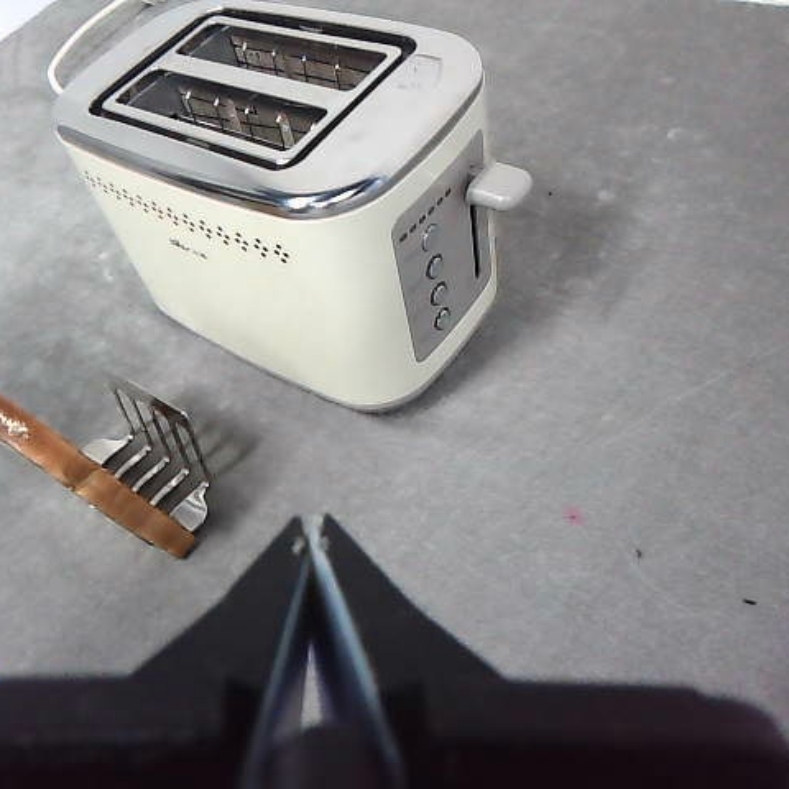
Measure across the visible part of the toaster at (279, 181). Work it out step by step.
True size ~ 27.8 cm
Edges: (55, 110), (495, 250)
Size in the image = sqrt((495 - 55)**2 + (250 - 110)**2) = 462 px
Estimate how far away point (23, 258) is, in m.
0.681
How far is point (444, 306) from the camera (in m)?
0.432
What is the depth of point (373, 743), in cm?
7.7
